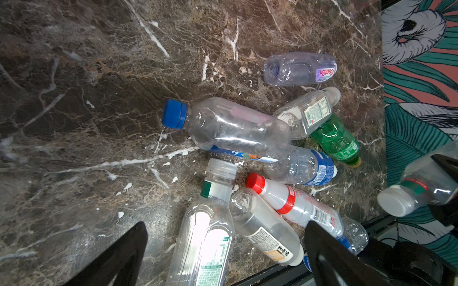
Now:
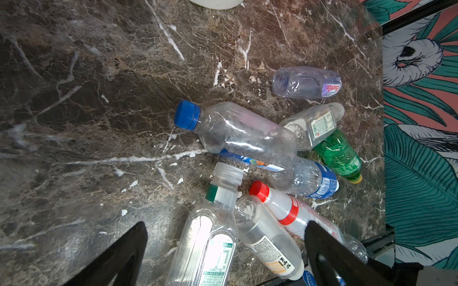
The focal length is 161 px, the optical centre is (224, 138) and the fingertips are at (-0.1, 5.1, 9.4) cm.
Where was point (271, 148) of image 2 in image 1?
[264, 140]
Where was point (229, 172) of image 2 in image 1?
[222, 168]
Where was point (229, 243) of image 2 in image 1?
[225, 237]
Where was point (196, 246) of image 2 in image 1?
[193, 242]
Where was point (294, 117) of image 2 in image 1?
[288, 105]
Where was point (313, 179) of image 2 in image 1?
[308, 167]
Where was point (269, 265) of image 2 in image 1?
[268, 254]
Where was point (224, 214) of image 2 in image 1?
[220, 209]
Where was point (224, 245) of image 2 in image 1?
[220, 239]
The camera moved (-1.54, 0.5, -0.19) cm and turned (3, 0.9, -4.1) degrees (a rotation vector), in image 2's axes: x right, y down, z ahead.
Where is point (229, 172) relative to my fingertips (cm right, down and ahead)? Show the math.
Same point in image 1: (222, 168)
Lens distortion: small
Without the rotation = (222, 168) rotated by (-3, -0.9, 4.1) degrees = (217, 177)
Disparity in x = 217 - 229 = -12 px
Pixels from centre = 217 - 224 = -7 px
Depth = (focal length · move right - pixels from centre · move ahead) / disparity = (161 · (-1.54) - (-7) · (-0.19)) / (-12) = (-247.94 - 1.33) / (-12) = -249.27 / (-12) = 20.8 cm
Right of the camera ≈ 0.6 cm
Down from the camera ≈ 4.1 cm
From the fingertips = (right, down, depth) - fingertips = (0.6, 4.1, 20.8) - (-0.1, 5.1, 9.4) = (0.7, -1.0, 11.4) cm
Between the fingers? no
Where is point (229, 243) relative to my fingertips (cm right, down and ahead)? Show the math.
Same point in image 1: (225, 237)
Lens distortion: small
Without the rotation = (225, 237) rotated by (-3, -0.9, 4.1) degrees = (215, 249)
Disparity in x = 215 - 229 = -14 px
Pixels from centre = 215 - 224 = -9 px
Depth = (focal length · move right - pixels from centre · move ahead) / disparity = (161 · (-1.54) - (-9) · (-0.19)) / (-14) = (-247.94 - 1.71) / (-14) = -249.65 / (-14) = 17.8 cm
Right of the camera ≈ 0.5 cm
Down from the camera ≈ 10.9 cm
From the fingertips = (right, down, depth) - fingertips = (0.5, 10.9, 17.8) - (-0.1, 5.1, 9.4) = (0.6, 5.8, 8.4) cm
Between the fingers? no
